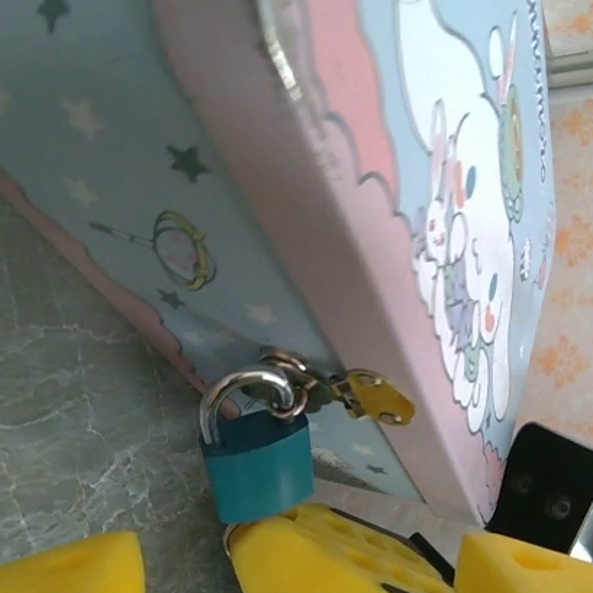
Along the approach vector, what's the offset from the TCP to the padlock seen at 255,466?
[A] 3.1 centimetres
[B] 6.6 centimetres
A
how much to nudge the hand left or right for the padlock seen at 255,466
left: 0.9 centimetres
